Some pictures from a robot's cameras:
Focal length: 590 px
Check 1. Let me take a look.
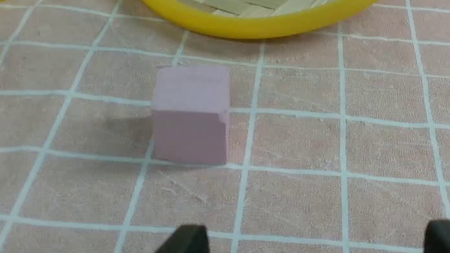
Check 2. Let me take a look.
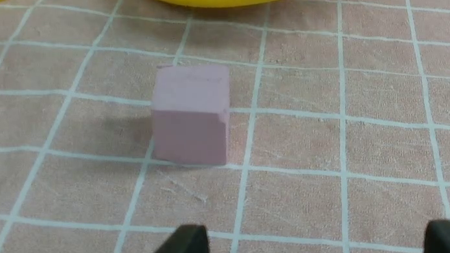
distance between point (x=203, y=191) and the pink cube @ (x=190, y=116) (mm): 37
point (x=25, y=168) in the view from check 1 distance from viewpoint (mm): 291
